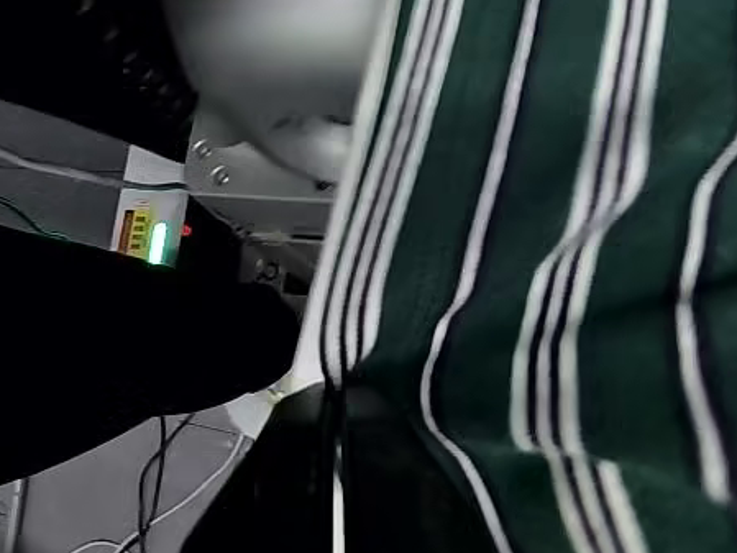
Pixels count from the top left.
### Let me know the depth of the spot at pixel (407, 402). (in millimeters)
93 mm

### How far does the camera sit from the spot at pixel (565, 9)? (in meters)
0.119 m

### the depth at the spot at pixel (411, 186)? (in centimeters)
11.1 cm

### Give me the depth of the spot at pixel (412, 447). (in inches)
2.7 in

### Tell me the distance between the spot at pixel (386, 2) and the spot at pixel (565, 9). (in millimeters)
41 mm

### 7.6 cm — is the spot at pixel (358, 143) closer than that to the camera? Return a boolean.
false

